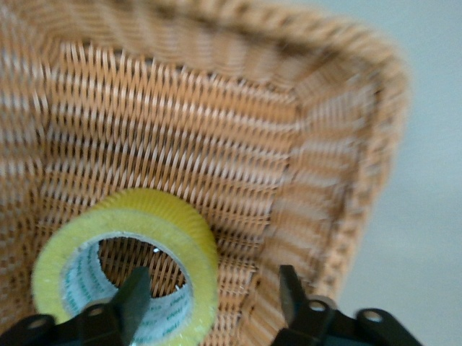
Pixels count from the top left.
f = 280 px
Prompt: how far left right up down to get on the tape located at <181, 216>
Response: 0.9 inches left / 1.2 inches up

Prompt: by how far is the basket located at <325, 144> above or below the gripper axis in the wrist cam image
Response: 3.0 inches up

Prompt: Sideways, where's the basket located at <325, 144> compared to the fingertips?
Response: 2.7 inches right

Prompt: I need the approach-axis distance from the fingertips to the tape located at <181, 216>.
Response: 0.8 inches

Prompt: how much further does the gripper need to advance to be level with the basket located at <325, 144>
Response: 0.7 inches

